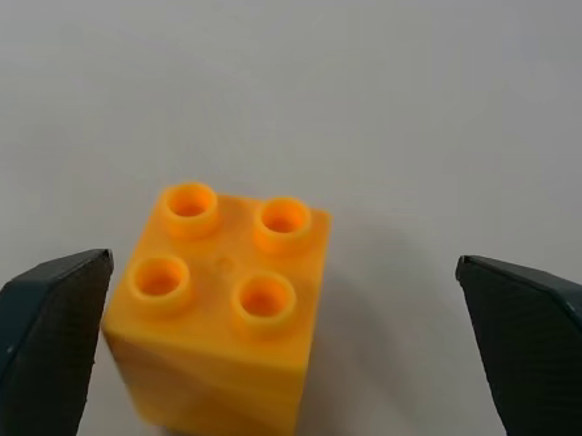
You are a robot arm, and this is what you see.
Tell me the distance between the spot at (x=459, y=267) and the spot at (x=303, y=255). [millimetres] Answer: 33
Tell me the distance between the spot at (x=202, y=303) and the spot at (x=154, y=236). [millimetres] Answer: 19
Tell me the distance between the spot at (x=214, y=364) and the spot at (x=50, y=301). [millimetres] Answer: 27
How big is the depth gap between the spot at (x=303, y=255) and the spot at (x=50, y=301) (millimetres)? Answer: 22
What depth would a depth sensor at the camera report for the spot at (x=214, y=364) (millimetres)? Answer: 81
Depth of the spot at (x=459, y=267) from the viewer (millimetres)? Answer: 103
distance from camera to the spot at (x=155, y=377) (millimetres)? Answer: 89
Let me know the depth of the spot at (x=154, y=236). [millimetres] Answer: 96
